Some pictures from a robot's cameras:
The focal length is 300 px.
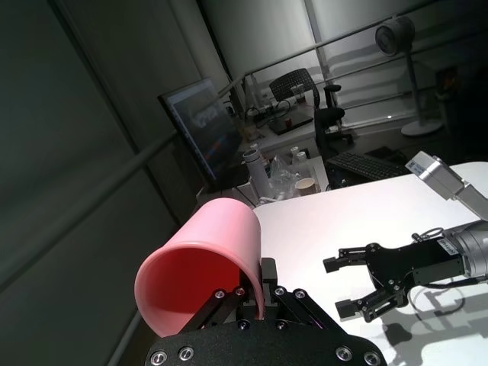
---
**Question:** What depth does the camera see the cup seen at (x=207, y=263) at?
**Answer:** 0.21 m

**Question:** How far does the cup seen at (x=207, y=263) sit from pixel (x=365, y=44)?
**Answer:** 3.26 m

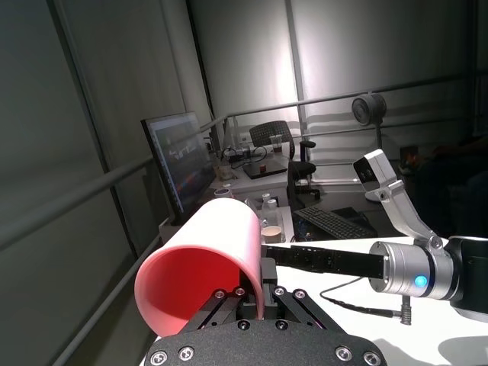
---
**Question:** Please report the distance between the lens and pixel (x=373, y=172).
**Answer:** 0.34 m

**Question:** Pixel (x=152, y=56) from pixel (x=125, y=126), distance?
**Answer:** 0.74 m

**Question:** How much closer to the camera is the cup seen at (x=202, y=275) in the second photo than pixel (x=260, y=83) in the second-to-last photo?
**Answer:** 3.11 m

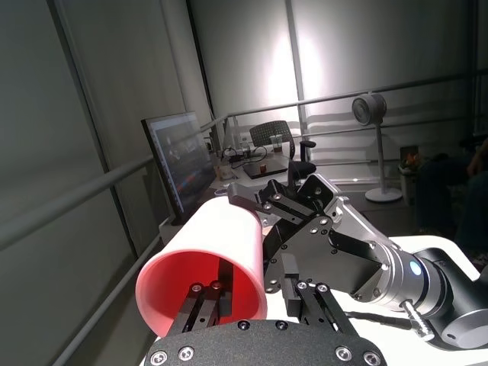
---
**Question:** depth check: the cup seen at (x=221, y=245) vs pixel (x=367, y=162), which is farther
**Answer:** pixel (x=367, y=162)

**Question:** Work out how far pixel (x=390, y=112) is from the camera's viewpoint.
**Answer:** 3.01 m

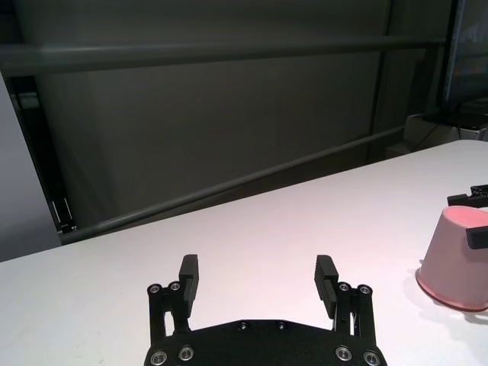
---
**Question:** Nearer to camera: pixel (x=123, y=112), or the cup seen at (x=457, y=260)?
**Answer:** the cup seen at (x=457, y=260)

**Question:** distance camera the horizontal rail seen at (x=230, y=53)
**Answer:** 0.68 m

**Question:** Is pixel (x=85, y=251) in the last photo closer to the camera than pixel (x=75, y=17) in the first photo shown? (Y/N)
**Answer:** Y

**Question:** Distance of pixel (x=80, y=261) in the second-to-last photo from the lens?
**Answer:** 1.10 m

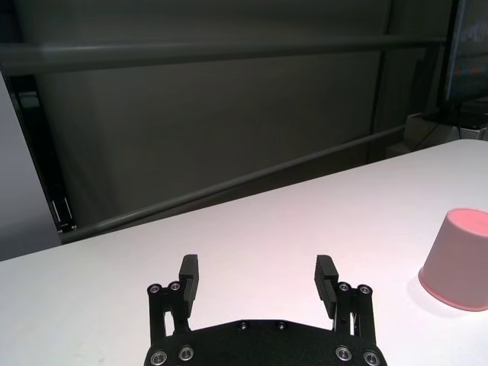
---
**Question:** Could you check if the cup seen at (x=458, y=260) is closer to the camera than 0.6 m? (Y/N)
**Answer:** Y

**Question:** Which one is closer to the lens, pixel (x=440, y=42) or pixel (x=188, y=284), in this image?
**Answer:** pixel (x=188, y=284)

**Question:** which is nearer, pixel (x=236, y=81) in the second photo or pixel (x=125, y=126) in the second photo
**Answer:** pixel (x=125, y=126) in the second photo

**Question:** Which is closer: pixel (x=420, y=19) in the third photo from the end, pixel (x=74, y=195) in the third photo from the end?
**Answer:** pixel (x=74, y=195) in the third photo from the end

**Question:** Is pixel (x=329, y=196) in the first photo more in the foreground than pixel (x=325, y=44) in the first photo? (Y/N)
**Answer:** Y

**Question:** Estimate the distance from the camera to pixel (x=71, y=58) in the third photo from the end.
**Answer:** 1.20 m

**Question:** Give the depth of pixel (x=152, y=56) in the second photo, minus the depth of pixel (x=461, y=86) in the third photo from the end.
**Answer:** -0.75 m

